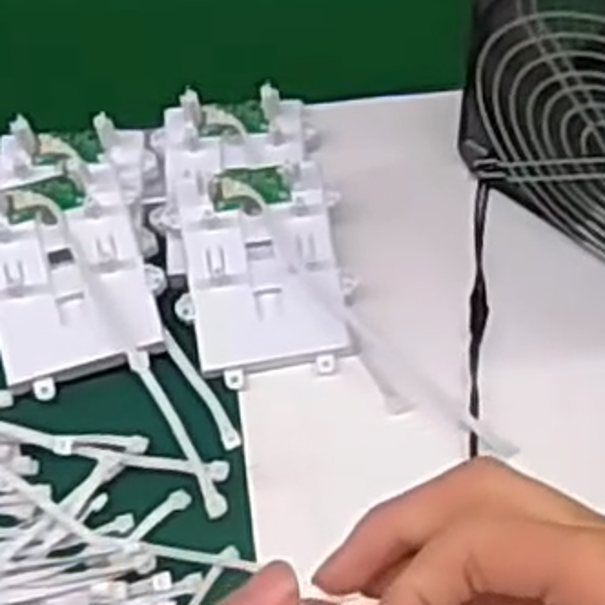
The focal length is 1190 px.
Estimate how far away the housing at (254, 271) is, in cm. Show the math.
Edge pixels: (213, 181), (246, 373)
Actual span ≈ 8.0 cm
Span in pixels = √((246 − 213)² + (373 − 181)²) = 195 px
Distance = focal length × actual span / span in pixels = 1190 × 8.0 / 195 = 48.8 cm
